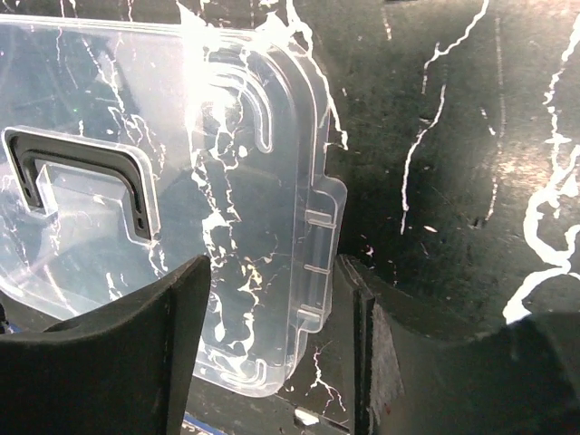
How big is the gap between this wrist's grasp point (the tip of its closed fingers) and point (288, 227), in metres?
0.02

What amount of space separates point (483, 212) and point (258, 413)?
0.19 metres

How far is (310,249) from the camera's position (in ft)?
0.51

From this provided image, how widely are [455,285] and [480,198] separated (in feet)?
0.12

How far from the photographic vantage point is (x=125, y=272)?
212mm

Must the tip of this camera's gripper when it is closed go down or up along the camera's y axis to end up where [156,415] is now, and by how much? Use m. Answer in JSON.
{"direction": "down", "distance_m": 0.030}

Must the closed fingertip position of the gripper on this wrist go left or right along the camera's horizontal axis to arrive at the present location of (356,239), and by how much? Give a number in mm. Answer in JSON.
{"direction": "right", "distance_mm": 35}

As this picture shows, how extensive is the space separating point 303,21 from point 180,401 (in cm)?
12.7

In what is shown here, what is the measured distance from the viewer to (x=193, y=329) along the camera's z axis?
0.394 ft

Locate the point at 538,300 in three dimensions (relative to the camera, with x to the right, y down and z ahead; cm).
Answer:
(9.0, 2.9, 12.8)

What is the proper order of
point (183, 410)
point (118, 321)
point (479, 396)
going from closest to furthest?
point (479, 396), point (118, 321), point (183, 410)

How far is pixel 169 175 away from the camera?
167 millimetres

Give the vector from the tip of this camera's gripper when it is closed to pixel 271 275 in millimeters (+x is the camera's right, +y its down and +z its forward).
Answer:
(-1, 9, 21)

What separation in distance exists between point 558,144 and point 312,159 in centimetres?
7.9

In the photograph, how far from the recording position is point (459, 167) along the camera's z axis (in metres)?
0.12

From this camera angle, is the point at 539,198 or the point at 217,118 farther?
the point at 217,118

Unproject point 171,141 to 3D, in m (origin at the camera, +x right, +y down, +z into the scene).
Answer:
(-0.053, -0.035, 0.158)

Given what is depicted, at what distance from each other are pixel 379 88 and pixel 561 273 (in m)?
0.09

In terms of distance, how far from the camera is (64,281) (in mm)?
242

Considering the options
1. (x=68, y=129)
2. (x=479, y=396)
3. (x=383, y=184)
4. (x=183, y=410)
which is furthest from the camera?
(x=68, y=129)

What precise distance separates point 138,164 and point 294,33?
9.7cm

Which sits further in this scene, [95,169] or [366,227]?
[95,169]

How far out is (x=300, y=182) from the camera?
14.3 cm

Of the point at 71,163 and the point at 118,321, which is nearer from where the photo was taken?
the point at 118,321

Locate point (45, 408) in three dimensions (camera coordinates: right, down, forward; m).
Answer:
(-0.035, 0.027, 0.050)

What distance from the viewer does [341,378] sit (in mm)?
184

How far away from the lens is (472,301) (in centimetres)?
13.8
